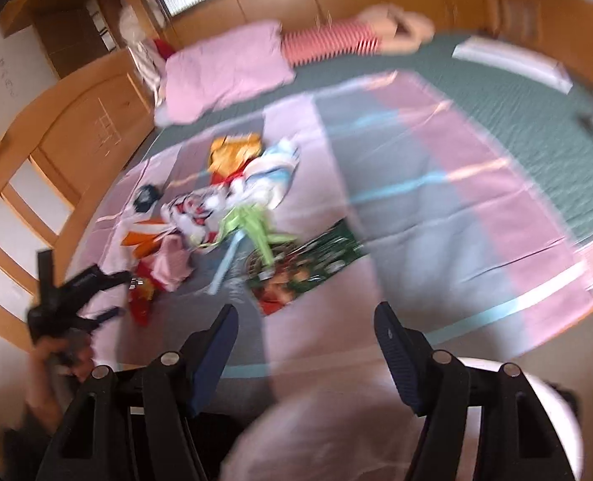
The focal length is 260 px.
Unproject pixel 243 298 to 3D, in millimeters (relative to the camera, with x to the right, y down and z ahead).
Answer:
(-66, 71, 308)

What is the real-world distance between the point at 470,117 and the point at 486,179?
0.667ft

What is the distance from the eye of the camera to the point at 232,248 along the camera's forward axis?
353mm

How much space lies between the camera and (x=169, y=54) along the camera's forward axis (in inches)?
38.86

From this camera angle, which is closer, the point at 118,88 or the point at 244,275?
the point at 244,275

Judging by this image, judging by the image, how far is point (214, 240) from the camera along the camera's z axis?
0.334 metres

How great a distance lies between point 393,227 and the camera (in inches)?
11.87

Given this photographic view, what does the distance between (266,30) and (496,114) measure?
92.8 cm

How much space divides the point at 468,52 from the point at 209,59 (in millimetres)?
1051

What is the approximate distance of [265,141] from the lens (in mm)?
535

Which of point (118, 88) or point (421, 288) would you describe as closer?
point (421, 288)

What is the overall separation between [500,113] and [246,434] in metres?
0.686

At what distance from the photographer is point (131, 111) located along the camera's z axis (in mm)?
808

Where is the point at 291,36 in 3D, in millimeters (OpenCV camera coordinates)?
(-35, -894, 861)

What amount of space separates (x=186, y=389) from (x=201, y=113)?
0.966 metres

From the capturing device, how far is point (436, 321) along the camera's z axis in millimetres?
220

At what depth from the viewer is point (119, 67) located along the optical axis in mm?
695

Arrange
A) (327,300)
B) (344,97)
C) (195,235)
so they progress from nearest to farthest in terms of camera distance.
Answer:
(327,300) < (195,235) < (344,97)

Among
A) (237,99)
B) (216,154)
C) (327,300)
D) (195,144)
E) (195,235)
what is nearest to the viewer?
(327,300)

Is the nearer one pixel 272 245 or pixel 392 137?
pixel 272 245

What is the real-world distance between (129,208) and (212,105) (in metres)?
0.482

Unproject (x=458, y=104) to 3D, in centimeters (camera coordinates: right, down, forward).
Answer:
(36.0, -31.0, 43.3)

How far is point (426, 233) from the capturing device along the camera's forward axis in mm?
281
